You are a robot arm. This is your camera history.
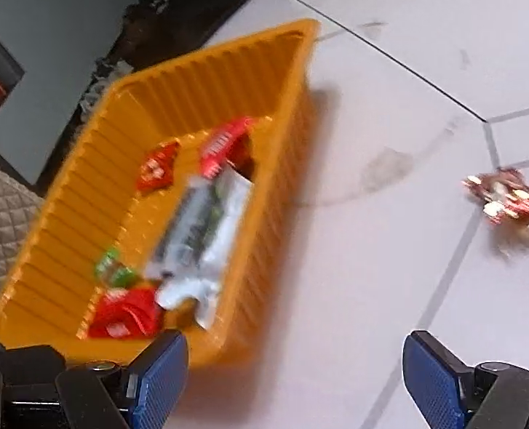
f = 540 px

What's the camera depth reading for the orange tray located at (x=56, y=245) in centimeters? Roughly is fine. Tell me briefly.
Somewhere near 40 centimeters.

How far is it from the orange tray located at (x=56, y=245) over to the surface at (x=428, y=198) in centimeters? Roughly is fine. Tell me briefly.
Approximately 27 centimeters.

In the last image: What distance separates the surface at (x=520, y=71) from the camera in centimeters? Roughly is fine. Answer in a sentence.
The depth is 35 centimeters.

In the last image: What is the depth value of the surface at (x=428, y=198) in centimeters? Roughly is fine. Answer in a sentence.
It's roughly 32 centimeters from the lens.

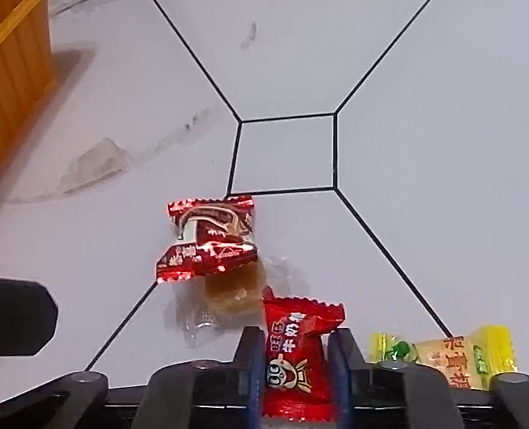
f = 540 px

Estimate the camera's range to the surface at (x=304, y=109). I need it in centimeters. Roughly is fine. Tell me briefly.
About 25 centimeters from the camera.

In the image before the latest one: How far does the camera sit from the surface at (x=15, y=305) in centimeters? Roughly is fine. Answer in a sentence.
I'd estimate 36 centimeters.

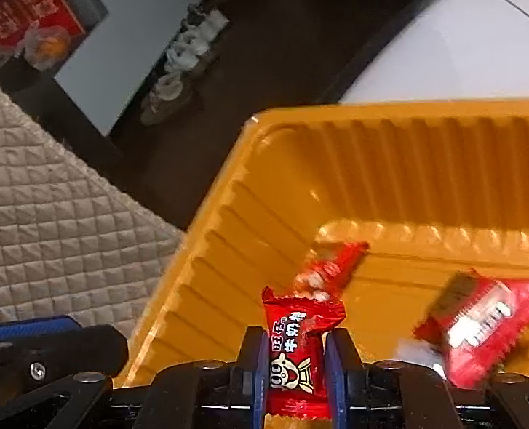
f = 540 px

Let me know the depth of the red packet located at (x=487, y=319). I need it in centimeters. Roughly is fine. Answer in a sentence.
The depth is 19 centimeters.

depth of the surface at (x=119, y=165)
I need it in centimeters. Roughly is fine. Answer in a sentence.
It's roughly 202 centimeters from the lens.

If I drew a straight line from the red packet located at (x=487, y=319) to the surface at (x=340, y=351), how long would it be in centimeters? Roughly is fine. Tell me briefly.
Roughly 10 centimeters.

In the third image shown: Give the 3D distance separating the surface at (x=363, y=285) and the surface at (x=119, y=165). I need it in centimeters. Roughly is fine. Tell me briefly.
Estimated: 185 centimeters.

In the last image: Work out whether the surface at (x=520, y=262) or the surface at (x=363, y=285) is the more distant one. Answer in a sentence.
The surface at (x=363, y=285), it's more distant.

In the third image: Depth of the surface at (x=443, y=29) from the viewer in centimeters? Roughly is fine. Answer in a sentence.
It's about 39 centimeters away.

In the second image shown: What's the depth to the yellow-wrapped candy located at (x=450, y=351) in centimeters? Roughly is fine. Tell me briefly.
Looks like 15 centimeters.

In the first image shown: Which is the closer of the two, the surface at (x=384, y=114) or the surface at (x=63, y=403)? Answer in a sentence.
It looks like the surface at (x=63, y=403) is nearer.

